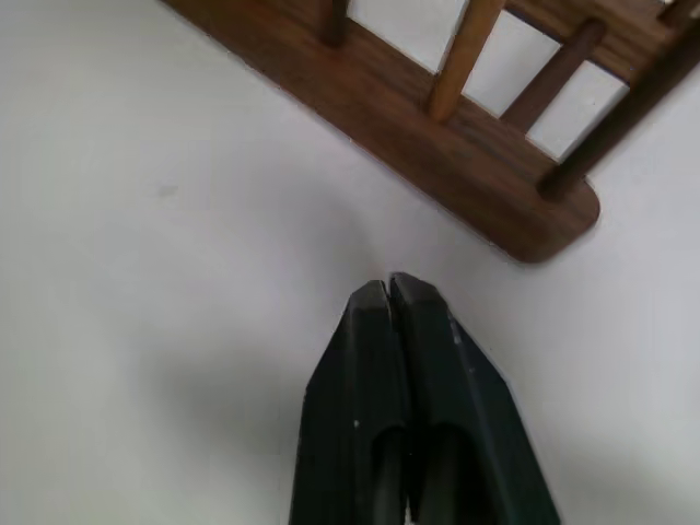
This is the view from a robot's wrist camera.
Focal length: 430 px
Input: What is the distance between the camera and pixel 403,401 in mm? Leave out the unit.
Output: 61
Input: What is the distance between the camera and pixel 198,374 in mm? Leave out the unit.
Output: 103
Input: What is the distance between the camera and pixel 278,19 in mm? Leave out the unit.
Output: 145
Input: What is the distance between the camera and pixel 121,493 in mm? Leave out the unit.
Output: 94
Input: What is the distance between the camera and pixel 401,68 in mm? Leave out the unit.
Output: 142
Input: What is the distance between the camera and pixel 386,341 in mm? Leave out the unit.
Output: 70
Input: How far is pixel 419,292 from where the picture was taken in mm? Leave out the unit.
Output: 78
